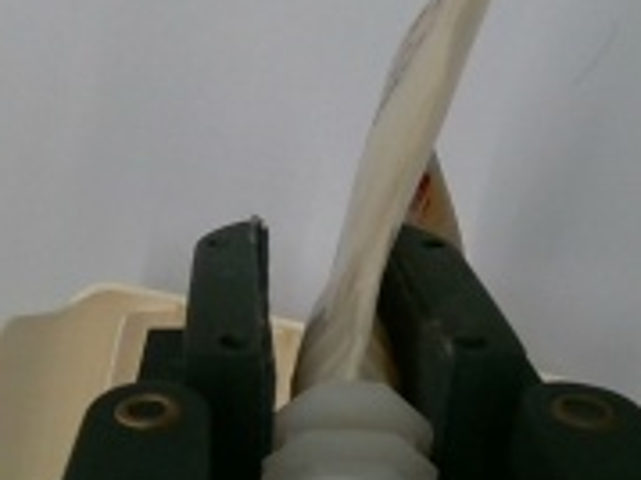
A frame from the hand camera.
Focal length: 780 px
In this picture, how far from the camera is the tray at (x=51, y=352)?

300 millimeters or so.

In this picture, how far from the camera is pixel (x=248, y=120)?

353 millimeters or so.

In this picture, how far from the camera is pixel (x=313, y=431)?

81 millimeters or so.

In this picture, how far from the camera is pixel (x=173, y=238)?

356 millimeters or so.

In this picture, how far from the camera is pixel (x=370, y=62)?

343 millimeters or so.

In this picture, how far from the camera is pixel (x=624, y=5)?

323 millimeters or so.

